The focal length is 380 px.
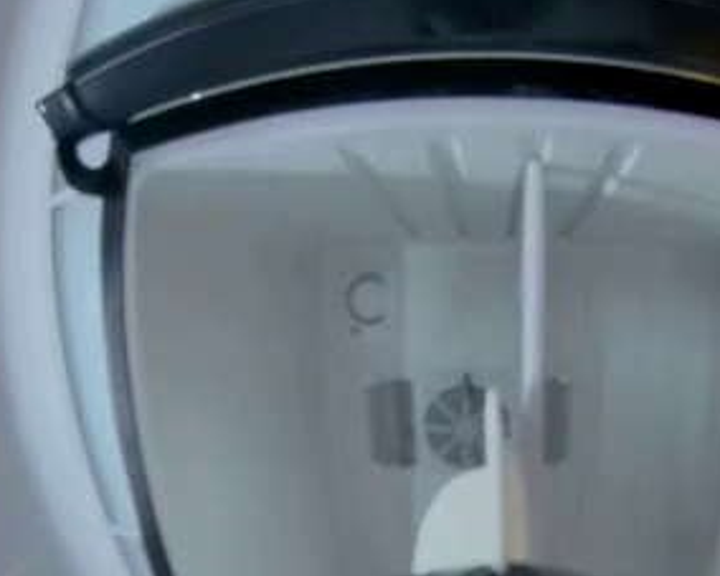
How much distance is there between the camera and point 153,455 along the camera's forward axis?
0.613ft

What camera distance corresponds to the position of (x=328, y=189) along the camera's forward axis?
216 mm

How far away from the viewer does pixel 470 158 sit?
170 mm

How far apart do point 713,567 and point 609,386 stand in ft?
0.690

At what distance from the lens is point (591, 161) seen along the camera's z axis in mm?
153

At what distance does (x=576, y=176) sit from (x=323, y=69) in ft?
0.405

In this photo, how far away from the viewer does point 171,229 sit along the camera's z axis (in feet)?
0.698

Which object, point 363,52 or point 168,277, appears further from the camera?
point 168,277

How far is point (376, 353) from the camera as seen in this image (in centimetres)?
36.4

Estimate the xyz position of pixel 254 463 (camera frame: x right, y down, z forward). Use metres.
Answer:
(-0.078, 0.116, 0.256)

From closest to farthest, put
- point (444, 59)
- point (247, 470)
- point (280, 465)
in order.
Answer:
1. point (444, 59)
2. point (247, 470)
3. point (280, 465)

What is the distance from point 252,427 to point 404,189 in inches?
7.21

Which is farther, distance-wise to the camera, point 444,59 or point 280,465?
point 280,465

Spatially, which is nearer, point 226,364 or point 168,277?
point 168,277

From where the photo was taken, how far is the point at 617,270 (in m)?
0.287

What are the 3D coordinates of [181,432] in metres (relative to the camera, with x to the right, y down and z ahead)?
(-0.101, 0.073, 0.205)

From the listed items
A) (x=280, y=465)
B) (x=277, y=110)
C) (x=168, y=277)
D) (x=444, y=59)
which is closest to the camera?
(x=444, y=59)

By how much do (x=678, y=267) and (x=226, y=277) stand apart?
0.358 metres

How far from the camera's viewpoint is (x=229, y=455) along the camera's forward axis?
0.772ft

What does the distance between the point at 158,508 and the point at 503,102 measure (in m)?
0.247

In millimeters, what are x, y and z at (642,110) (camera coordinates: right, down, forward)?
(102, -77, 121)

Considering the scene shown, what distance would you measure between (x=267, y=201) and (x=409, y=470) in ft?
0.883

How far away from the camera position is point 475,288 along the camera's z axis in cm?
33.5
